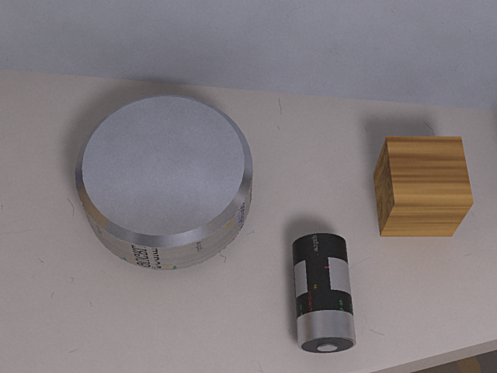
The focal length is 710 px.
1. Guess how far the block at pixel (422, 186) is from the lens. I need it in inches. Digits only.
13.0
2. Guess how far pixel (19, 70) is from the lens. I need it in inches. Digits only.
15.9
3. Guess how far pixel (304, 143) is from the lens. I need it in inches. Digits only.
15.1
4. Guess how far the can at pixel (165, 181) is from the lens. I need it in inches. Digits only.
13.0
5. Guess how far pixel (245, 362) is from the lens. I need it in inches. Digits only.
12.8
6. Guess how far the battery at pixel (323, 294) is from the lens. I need it in inches. Digits only.
12.4
7. By what amount is pixel (462, 95) deeper than pixel (384, 364)? I need it in inches. Digits only.
2.4
